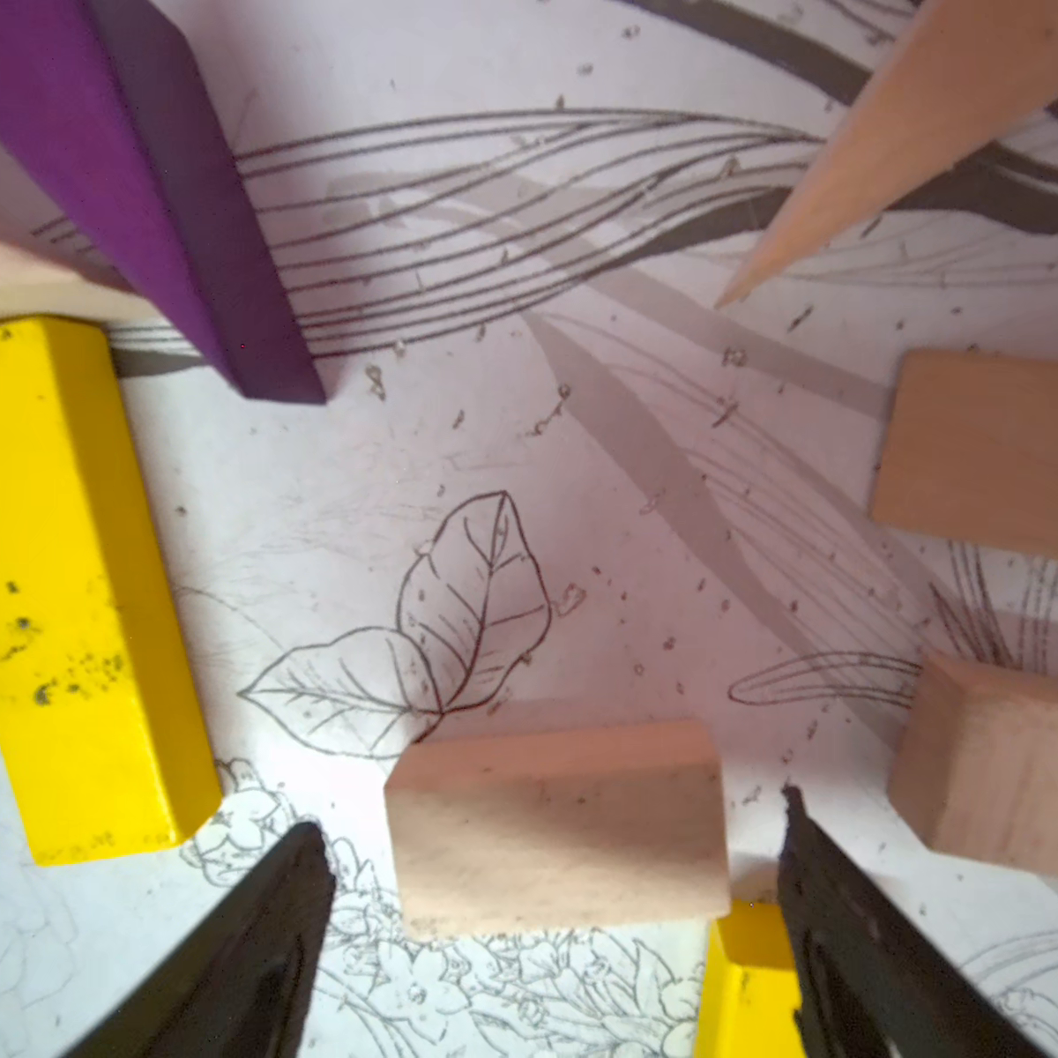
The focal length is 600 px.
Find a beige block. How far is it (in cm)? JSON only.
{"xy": [544, 831], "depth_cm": 10.5}
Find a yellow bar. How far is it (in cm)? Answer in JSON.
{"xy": [10, 406], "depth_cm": 9.9}
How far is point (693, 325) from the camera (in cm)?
10.7
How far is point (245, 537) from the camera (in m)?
0.115
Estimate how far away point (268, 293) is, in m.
0.100
